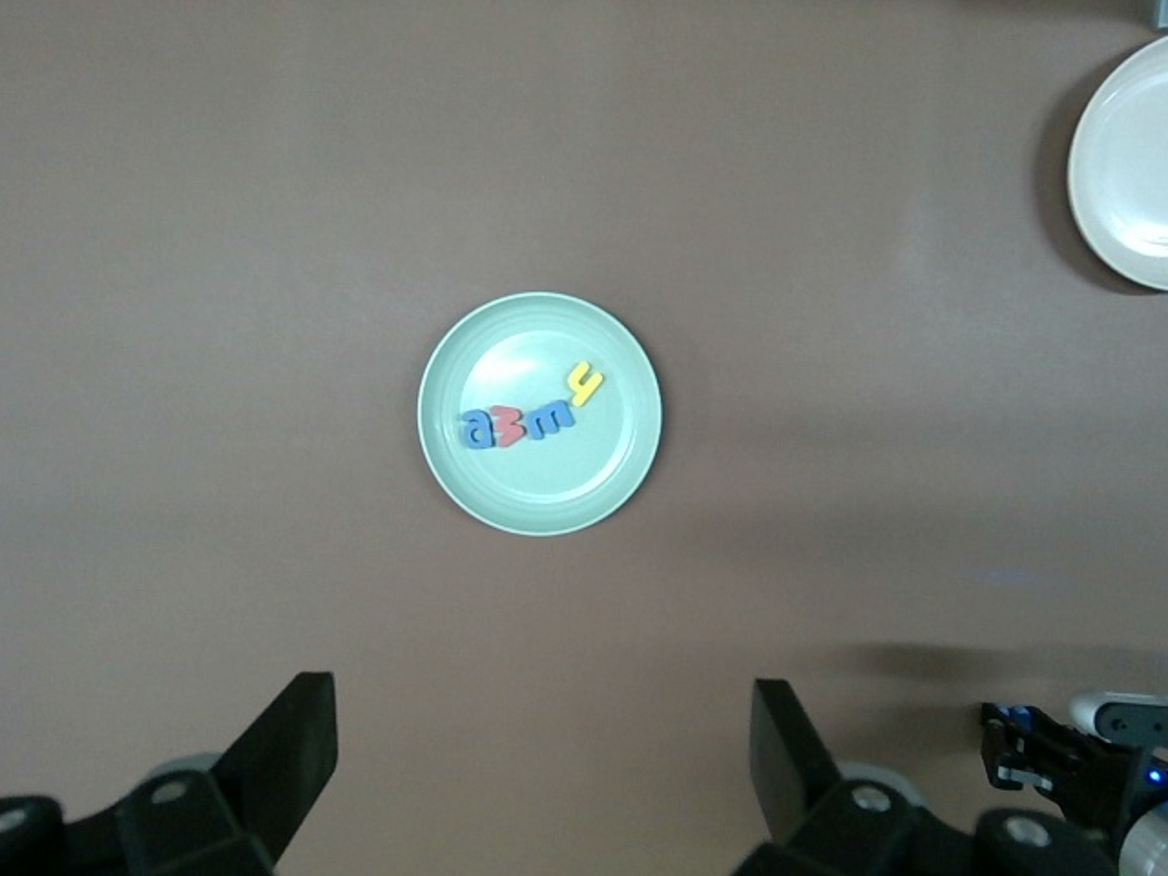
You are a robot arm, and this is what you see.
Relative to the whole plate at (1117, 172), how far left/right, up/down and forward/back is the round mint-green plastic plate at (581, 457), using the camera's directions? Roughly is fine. left: 435 millimeters, down: 231 millimeters, forward: 31 millimeters
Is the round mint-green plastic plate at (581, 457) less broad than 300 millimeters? yep
